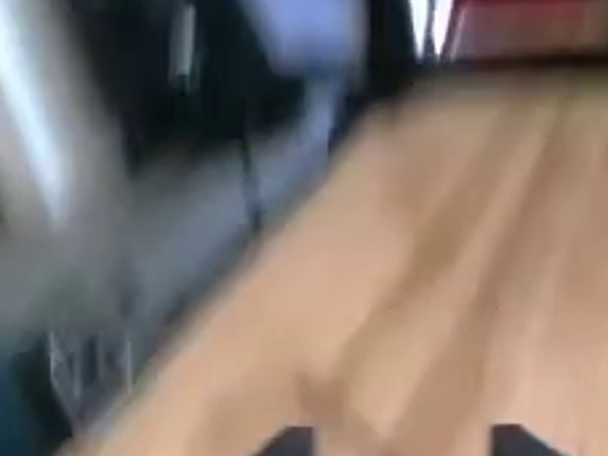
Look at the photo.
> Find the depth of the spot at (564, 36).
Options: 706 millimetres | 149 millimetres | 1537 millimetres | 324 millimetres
706 millimetres
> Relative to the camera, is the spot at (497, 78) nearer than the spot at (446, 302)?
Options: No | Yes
No
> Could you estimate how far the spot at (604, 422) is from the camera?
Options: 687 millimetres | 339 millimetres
339 millimetres
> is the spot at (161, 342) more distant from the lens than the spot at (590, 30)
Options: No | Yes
No
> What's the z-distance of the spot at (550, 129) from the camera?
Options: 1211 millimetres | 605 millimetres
605 millimetres
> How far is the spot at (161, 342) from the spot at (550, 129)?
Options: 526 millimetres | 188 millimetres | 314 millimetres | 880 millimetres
314 millimetres
